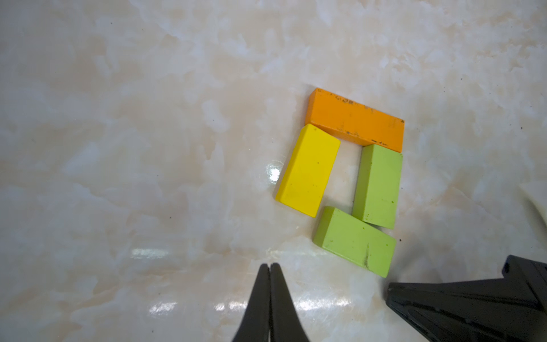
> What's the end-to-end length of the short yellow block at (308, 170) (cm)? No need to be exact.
about 6cm
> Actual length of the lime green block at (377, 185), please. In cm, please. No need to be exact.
about 6cm
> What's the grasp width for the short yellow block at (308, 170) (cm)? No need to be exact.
about 3cm
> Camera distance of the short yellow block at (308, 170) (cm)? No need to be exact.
about 14cm
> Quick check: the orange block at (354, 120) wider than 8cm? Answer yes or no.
no
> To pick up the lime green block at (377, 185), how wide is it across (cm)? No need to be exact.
about 3cm
